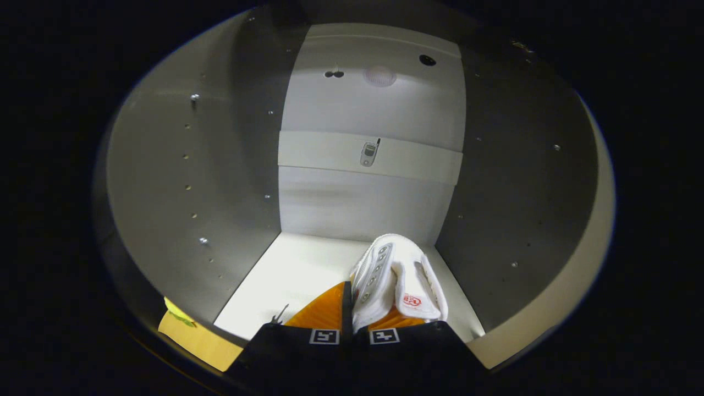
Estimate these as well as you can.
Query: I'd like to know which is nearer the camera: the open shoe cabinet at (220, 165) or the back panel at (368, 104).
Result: The open shoe cabinet is closer.
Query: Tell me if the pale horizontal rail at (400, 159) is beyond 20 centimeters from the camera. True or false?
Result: True.
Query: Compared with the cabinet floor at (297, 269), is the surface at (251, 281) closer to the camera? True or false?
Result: True.
